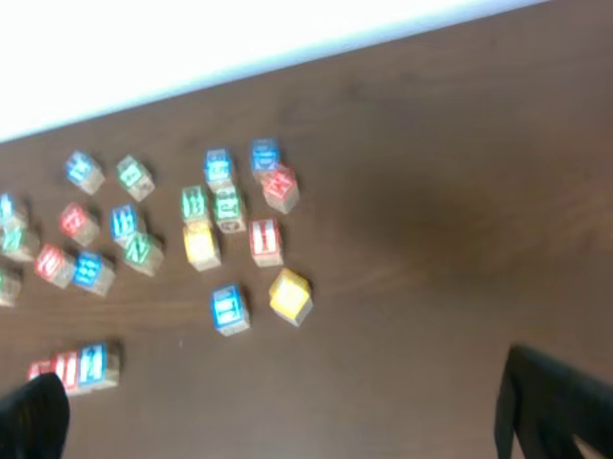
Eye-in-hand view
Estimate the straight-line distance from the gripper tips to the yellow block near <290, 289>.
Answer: The fingertips are 33.9 centimetres from the yellow block near <290, 289>.
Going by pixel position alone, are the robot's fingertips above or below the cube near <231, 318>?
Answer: The robot's fingertips appear below the cube near <231, 318> in the 2D image.
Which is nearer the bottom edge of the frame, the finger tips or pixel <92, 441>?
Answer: Pixel <92, 441> is closer to the bottom edge than the finger tips.
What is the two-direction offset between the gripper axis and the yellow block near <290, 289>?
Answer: The in-plane displacement from the gripper axis to the yellow block near <290, 289> amounts to 1.9 centimetres right and 15.7 centimetres down.
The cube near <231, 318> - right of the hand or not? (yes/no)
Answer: no
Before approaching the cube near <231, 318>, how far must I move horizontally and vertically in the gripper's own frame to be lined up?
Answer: The sideways and vertical offset from the gripper's axis to the cube near <231, 318> is 4.1 centimetres left and 18.4 centimetres down.
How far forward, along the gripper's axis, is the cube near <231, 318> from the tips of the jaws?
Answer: Around 28.8 centimetres to go.
